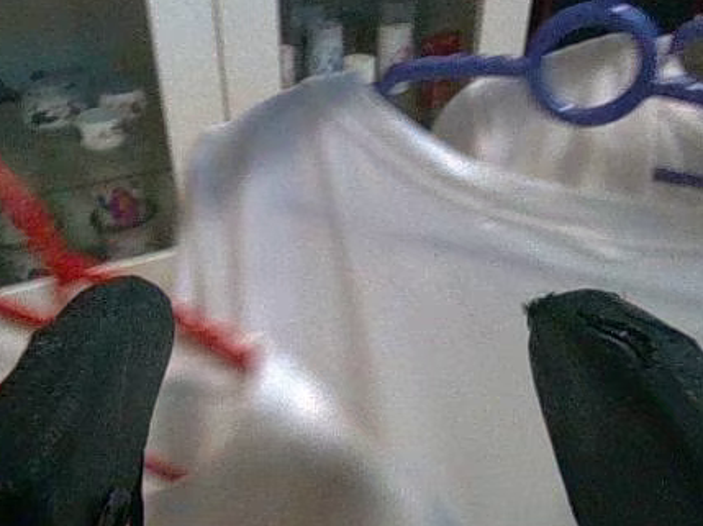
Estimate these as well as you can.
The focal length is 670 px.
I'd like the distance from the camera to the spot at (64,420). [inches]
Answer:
~2.5 in.
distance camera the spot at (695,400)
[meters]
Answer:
~0.071 m.
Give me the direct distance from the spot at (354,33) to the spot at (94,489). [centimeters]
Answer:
~87.0 cm.
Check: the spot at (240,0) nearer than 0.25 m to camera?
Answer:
No.
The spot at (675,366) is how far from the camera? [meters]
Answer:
~0.075 m.
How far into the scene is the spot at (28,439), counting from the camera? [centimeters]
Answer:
~6.0 cm.
